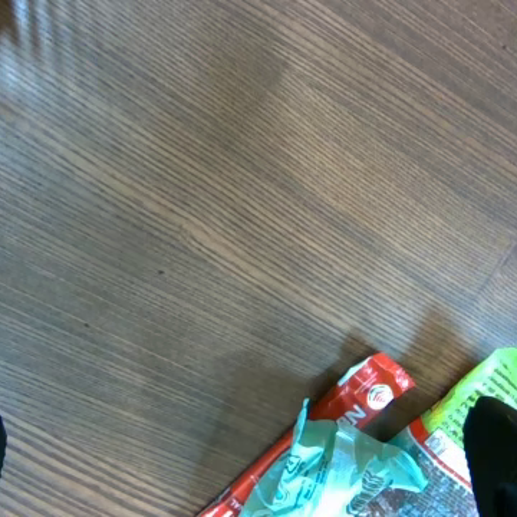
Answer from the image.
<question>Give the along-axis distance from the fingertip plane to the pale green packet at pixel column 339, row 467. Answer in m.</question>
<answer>0.081 meters</answer>
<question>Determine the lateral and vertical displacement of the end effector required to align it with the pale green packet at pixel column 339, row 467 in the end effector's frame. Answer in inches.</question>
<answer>right 1.9 inches, down 4.3 inches</answer>
